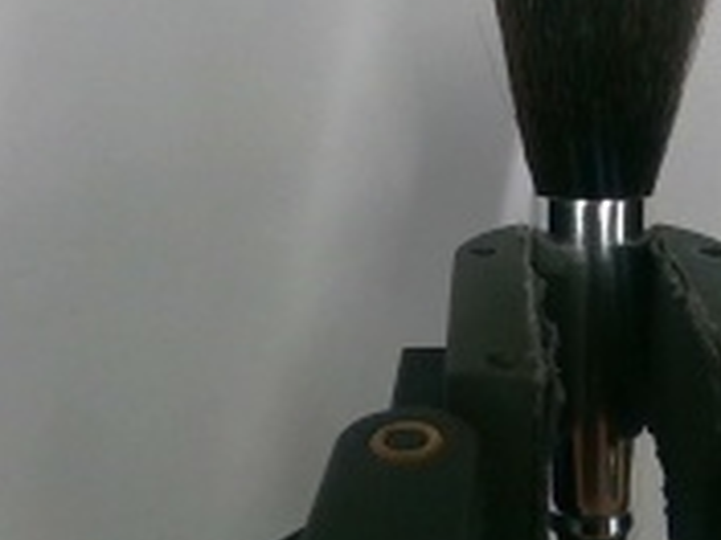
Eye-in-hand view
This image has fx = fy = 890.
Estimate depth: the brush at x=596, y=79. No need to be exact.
79 mm from the camera.
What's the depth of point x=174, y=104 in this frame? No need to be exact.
Roughly 146 mm.
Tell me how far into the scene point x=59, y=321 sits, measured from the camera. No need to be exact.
The depth is 150 mm.
